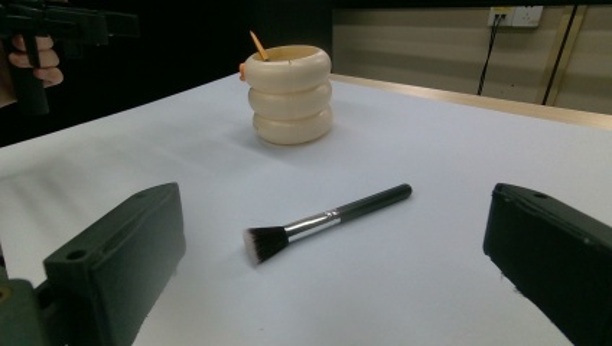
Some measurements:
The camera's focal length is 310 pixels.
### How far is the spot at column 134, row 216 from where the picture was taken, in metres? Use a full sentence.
The spot at column 134, row 216 appears at a camera distance of 0.063 metres.

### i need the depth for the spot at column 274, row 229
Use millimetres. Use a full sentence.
In this image, the depth of the spot at column 274, row 229 is roughly 237 millimetres.

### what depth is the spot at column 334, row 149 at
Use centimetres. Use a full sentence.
The range from the camera to the spot at column 334, row 149 is 36.0 centimetres.

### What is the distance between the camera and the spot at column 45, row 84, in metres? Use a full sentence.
The spot at column 45, row 84 is at a depth of 0.328 metres.

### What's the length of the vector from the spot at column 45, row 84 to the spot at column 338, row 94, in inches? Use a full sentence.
The distance from the spot at column 45, row 84 to the spot at column 338, row 94 is 14.9 inches.

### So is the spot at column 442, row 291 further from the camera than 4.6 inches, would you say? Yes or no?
yes

